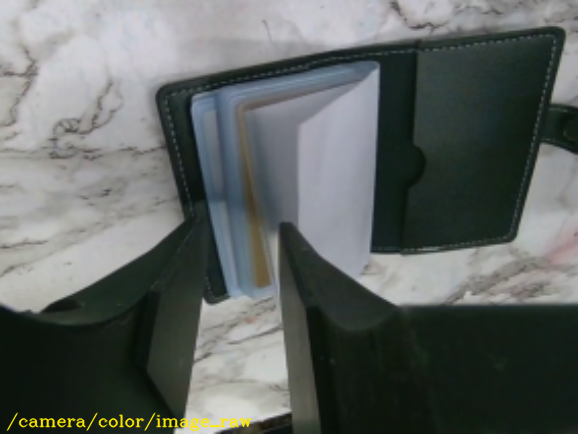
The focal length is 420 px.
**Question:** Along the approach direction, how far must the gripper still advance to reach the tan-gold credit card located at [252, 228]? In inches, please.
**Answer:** 0.5 inches or so.

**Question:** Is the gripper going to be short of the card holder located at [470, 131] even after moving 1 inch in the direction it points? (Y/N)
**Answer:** Y

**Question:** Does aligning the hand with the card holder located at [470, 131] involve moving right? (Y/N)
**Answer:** Y

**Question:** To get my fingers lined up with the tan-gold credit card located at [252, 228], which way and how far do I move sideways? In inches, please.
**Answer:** 0.2 inches to the right, approximately.

